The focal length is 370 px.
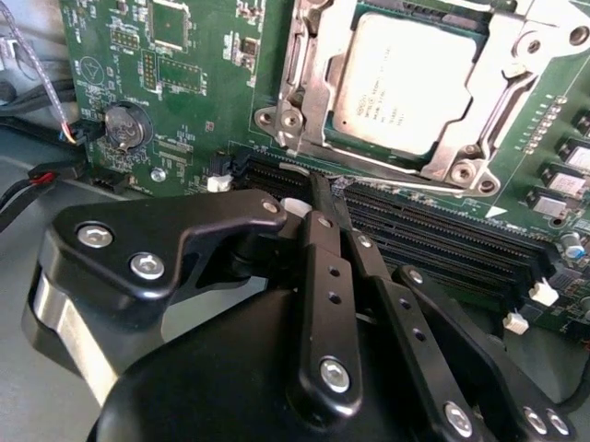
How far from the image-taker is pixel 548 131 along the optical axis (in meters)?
0.128

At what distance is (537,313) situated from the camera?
14.9cm

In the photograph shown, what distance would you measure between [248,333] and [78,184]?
17.2 centimetres

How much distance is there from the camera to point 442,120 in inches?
5.06

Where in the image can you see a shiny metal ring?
(69, 326)

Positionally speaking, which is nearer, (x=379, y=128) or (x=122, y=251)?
(x=122, y=251)

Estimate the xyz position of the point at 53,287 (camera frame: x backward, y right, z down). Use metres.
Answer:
(-0.070, -0.047, 0.013)

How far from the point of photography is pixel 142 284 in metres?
0.067

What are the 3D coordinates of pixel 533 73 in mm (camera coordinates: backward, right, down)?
(-115, 76, -46)

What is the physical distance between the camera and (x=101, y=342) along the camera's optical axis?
6.4 centimetres

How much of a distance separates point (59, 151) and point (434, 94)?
0.203 metres

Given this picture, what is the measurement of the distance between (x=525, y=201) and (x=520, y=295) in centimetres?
4.1

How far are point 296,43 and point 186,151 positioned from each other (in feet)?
0.252

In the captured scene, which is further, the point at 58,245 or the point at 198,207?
the point at 198,207

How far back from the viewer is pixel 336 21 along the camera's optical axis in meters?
0.120

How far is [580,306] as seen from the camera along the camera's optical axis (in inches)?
6.44

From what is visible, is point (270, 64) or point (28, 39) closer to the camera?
point (270, 64)

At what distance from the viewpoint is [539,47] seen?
0.363 feet
